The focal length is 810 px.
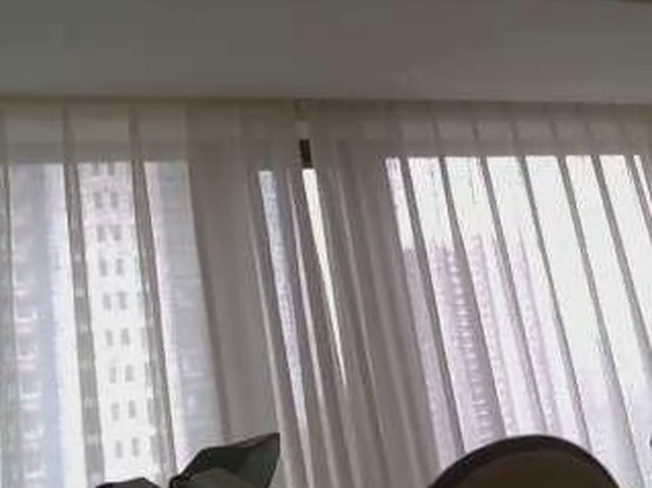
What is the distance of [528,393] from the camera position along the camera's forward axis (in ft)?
9.02

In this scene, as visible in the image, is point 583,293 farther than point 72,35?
Yes

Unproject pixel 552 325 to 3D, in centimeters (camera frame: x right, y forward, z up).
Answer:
(82.8, 285.5, -29.6)

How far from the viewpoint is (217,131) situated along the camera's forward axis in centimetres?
273.9

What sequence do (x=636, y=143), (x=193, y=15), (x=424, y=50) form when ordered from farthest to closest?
(x=636, y=143)
(x=424, y=50)
(x=193, y=15)

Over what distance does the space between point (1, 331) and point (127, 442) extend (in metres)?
0.47

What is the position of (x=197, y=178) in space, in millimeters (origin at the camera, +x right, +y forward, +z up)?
(-404, 2672, 211)

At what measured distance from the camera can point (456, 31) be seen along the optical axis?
2.32 m

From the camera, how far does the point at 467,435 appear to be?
8.647 feet

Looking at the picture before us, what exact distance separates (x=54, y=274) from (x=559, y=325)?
1.69 m

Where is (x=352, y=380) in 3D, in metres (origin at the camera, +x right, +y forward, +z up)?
(0.091, 2.599, -0.440)

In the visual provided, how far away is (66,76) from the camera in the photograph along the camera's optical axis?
93.82 inches

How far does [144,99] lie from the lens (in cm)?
264.1

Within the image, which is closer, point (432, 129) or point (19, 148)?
point (19, 148)

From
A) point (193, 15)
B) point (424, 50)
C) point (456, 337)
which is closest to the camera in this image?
point (193, 15)

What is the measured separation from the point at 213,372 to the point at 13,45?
105.1cm

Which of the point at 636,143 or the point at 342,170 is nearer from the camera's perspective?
the point at 342,170

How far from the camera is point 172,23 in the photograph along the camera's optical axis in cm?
214.6

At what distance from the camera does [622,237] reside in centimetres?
306.5

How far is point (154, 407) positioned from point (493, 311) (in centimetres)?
118.9

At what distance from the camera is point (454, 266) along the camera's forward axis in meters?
2.84

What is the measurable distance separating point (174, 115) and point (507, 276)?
127.5 cm

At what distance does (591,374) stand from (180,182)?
62.22 inches
